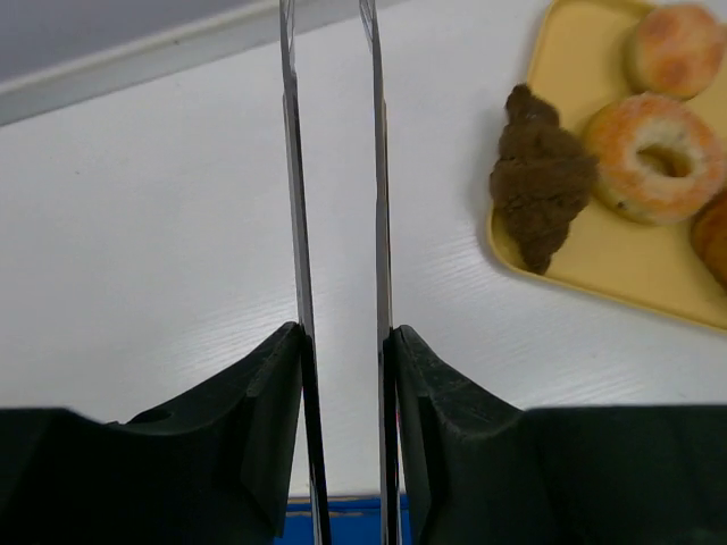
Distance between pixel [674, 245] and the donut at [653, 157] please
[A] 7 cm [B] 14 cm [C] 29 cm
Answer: A
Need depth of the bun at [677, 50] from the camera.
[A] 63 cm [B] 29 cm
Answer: B
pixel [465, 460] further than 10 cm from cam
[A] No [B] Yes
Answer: A
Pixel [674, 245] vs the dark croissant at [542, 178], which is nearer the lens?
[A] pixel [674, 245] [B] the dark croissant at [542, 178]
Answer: B
